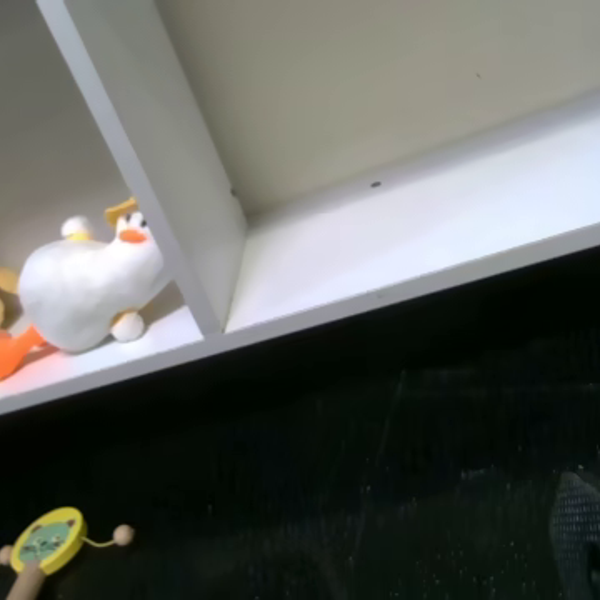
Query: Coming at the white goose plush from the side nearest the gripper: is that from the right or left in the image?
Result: right
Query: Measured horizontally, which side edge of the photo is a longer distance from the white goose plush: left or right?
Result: right
